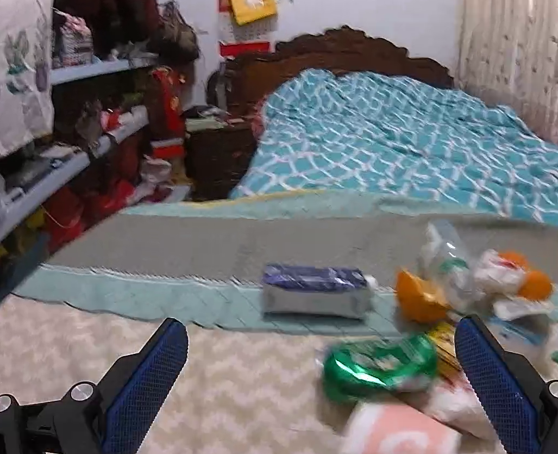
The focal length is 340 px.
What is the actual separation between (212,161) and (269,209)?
1450 mm

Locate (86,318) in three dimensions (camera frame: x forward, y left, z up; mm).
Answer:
(386, 264, -120)

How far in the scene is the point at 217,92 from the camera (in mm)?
2187

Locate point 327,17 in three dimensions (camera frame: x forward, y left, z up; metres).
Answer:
(2.033, -0.296, 1.501)

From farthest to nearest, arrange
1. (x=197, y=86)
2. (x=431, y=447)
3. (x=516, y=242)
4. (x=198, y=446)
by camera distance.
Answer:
(x=197, y=86), (x=516, y=242), (x=198, y=446), (x=431, y=447)

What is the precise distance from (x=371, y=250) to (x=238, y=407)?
0.34m

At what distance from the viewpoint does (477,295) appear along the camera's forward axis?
32.8cm

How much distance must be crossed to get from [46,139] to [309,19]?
186.3 cm

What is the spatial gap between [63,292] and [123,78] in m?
1.75

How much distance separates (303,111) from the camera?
1.82 metres

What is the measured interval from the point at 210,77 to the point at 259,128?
0.68m

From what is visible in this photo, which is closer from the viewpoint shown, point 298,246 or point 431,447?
point 431,447

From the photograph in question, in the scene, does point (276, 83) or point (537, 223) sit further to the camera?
point (276, 83)

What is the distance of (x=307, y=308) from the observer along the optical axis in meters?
0.38

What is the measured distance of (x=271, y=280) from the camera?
37.8cm

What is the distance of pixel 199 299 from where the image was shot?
423mm

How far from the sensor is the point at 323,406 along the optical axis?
0.28 metres

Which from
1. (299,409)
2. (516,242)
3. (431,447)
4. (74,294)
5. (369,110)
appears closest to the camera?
(431,447)

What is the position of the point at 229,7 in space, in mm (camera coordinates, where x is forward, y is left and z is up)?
(1980, 401, 1534)

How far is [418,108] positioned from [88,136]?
6.076ft

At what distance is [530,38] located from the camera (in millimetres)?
1259

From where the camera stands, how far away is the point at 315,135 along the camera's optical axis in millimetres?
1323

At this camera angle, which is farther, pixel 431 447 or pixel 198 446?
pixel 198 446
